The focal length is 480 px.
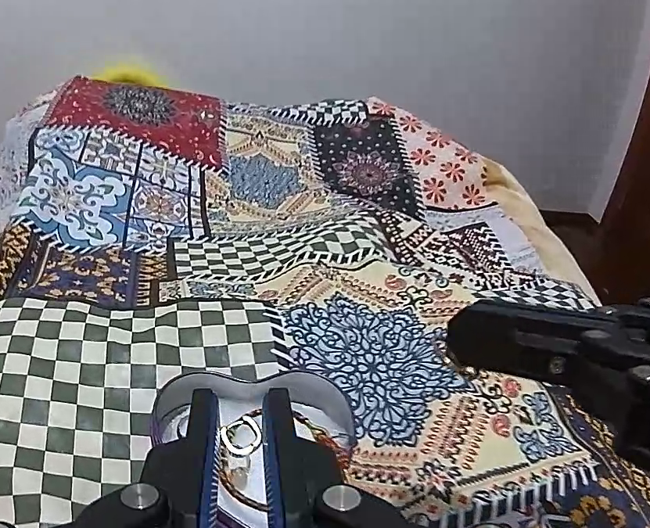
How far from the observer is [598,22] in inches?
61.30

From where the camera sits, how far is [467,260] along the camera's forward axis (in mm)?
513

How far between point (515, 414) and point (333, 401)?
11.2 centimetres

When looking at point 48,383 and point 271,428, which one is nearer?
point 271,428

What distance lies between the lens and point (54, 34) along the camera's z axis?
1.072 m

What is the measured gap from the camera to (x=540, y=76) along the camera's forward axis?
1.634 meters

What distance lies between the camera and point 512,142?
1.780 metres

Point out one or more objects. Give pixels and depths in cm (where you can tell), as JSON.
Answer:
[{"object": "heart-shaped metal jewelry box", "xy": [325, 398], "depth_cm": 24.2}, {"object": "patchwork bedspread", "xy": [87, 359], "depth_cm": 24.5}, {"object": "small silver ring", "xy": [241, 435]}]

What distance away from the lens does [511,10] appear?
1446mm

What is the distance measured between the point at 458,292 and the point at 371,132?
0.452 metres

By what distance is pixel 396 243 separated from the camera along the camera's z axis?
0.474 meters

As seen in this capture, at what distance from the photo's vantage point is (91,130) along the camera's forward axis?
0.509 metres

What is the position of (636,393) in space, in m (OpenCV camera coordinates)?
(0.064, 0.025, 0.080)

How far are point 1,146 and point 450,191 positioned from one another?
0.623m

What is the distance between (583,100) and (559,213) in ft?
1.856

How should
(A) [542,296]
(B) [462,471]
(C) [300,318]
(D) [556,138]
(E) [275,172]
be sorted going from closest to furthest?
(B) [462,471], (C) [300,318], (A) [542,296], (E) [275,172], (D) [556,138]

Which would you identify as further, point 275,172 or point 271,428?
point 275,172

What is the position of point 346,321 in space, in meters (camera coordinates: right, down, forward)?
(0.015, 0.039, 0.329)
